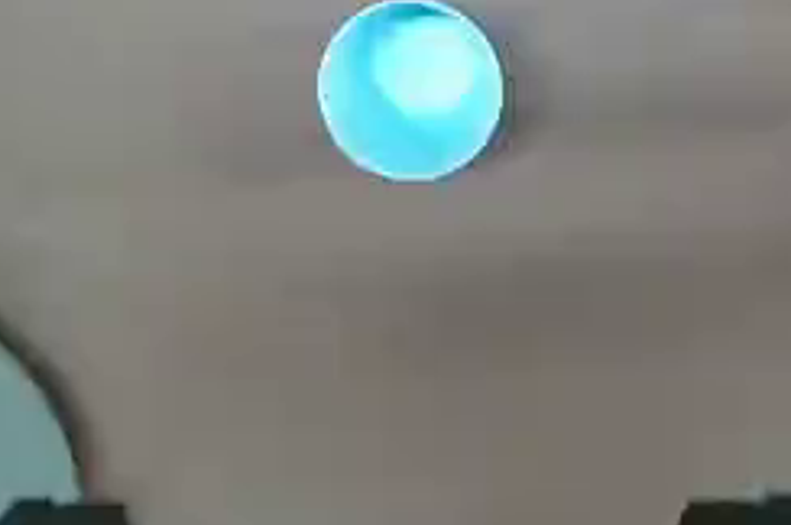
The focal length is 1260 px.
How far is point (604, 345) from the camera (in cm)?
63.3
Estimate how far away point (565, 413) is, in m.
0.641
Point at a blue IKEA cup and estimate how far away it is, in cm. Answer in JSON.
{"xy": [410, 89], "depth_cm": 59.9}
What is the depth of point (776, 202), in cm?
61.5
